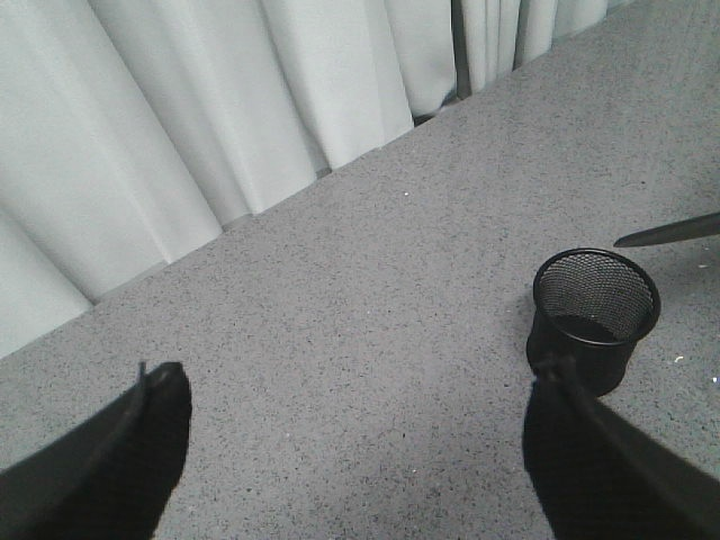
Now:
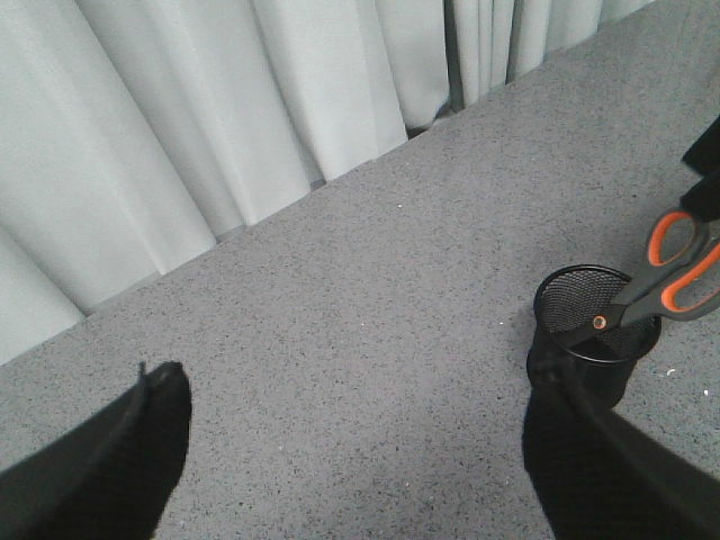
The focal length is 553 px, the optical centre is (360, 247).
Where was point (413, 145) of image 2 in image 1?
[419, 133]
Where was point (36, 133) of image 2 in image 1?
[42, 122]
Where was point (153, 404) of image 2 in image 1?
on the gripper
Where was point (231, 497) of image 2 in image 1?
[239, 484]
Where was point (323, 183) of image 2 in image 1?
[329, 172]
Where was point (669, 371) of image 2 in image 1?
[678, 358]
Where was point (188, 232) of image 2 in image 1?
[194, 221]
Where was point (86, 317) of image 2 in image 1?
[93, 306]
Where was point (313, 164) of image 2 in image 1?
[319, 153]
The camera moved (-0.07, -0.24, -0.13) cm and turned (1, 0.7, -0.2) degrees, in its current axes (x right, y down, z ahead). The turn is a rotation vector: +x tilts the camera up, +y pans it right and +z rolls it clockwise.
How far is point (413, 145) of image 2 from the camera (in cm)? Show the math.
In image 1: (419, 133)
Lens distortion: small
Corrected for the turn = (419, 133) rotated by (-1, -0.7, 0.2) degrees = (412, 143)
Parallax in y = 143 - 145 = -2 px, too small to triangulate
Depth ~ 72.0 cm
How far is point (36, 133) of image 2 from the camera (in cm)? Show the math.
In image 1: (42, 122)
Lens distortion: small
Corrected for the turn = (42, 122) rotated by (-1, -0.7, 0.2) degrees = (35, 130)
Parallax in y = 130 - 133 = -3 px, too small to triangulate
Depth ~ 47.0 cm
